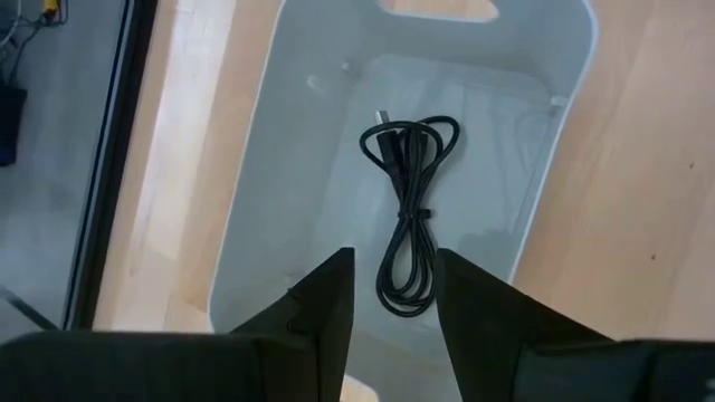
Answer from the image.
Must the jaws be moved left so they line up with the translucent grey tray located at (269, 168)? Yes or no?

Yes

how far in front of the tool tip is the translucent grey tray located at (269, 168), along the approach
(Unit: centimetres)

10.2 centimetres.

